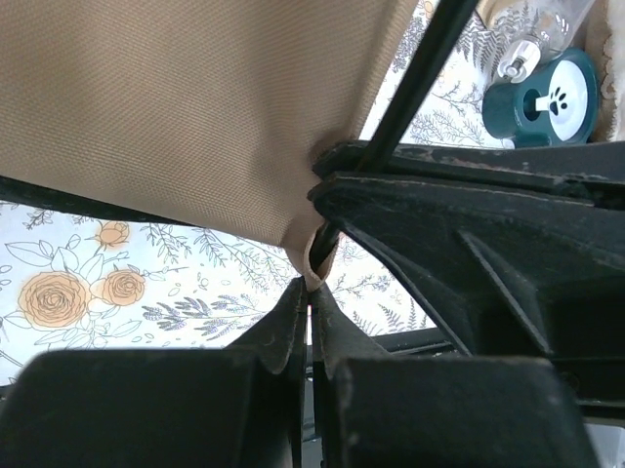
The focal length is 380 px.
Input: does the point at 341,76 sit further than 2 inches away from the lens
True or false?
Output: true
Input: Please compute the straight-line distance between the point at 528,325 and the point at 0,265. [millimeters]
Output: 283 millimeters
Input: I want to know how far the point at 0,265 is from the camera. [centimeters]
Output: 23.2 centimeters
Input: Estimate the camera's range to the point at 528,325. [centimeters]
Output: 10.2 centimeters
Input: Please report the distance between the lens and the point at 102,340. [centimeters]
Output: 26.5 centimeters
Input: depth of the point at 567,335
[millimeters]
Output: 102 millimeters
